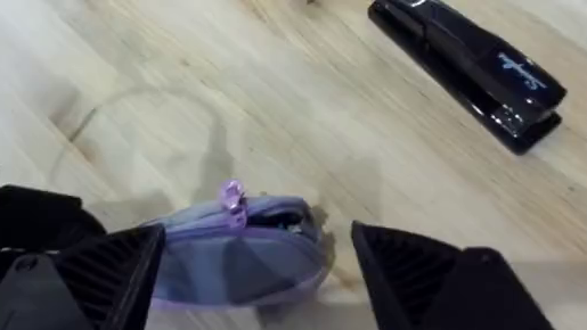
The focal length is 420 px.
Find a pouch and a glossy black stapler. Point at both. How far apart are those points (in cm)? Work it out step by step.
Pouch: pixel (238, 256), depth: about 29.8 cm
Glossy black stapler: pixel (471, 68), depth: about 31.8 cm
Difference in the image plane: about 22.6 cm
Depth difference = 31.8 - 29.8 = 2.0 cm
Distance = sqrt(difference in the image plane^2 + depth difference^2) = sqrt(22.6^2 + 2.0^2) = 22.7 cm
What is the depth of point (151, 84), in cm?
43.8
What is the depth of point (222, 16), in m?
0.430
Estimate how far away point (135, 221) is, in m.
0.416
